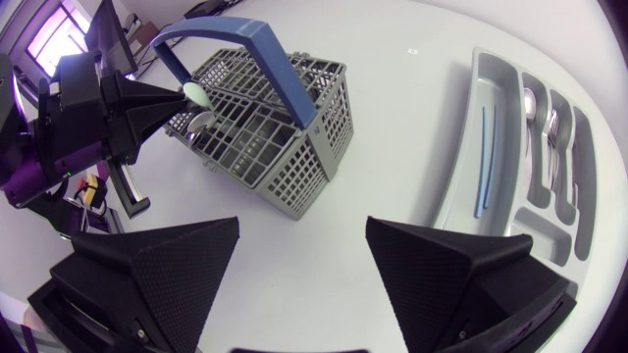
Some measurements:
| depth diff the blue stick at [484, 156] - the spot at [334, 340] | 4 centimetres |
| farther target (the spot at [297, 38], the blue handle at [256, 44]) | The spot at [297, 38] |
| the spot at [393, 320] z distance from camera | 18 centimetres |
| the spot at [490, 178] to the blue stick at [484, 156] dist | 3 centimetres |
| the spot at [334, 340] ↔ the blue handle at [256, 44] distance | 28 centimetres |
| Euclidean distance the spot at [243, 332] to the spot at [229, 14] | 98 centimetres |
